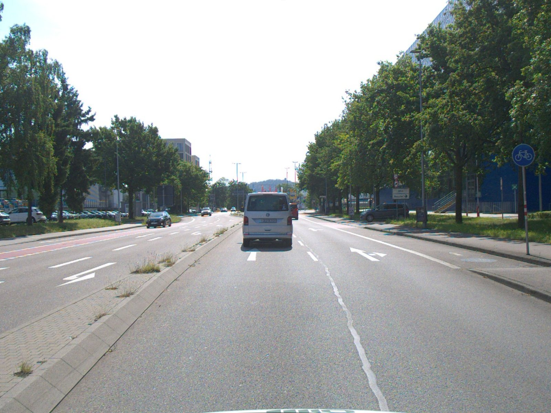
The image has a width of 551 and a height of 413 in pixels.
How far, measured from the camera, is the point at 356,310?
803 centimetres

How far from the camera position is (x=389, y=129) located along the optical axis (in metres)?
41.3

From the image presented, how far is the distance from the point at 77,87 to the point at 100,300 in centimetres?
4956

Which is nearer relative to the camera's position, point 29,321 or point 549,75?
point 29,321

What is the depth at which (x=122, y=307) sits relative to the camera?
23.9ft

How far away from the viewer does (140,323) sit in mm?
7157

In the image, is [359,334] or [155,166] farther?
[155,166]

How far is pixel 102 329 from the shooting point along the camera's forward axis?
6.08 metres

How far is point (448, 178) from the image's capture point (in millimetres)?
40375

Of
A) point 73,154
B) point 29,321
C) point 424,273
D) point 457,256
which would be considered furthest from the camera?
point 73,154

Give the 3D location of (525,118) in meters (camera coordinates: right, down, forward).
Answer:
(9.62, -3.22, 21.30)

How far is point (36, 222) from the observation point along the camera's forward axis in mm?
44916

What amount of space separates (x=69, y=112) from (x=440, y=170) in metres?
34.6

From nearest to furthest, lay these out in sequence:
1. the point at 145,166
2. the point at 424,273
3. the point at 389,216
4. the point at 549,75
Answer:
the point at 424,273 < the point at 549,75 < the point at 389,216 < the point at 145,166

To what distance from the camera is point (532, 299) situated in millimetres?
9137

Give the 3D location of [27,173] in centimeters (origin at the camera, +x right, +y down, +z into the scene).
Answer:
(-1734, -220, 3904)

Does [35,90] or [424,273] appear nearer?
[424,273]

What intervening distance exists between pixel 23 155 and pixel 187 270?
3175 centimetres

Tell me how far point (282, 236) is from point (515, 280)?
9962mm

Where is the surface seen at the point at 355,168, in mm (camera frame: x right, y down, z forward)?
(8627, -3898, 59518)

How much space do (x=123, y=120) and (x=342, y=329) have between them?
7554 cm

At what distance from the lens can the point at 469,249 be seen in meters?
18.5

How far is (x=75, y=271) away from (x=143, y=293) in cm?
593
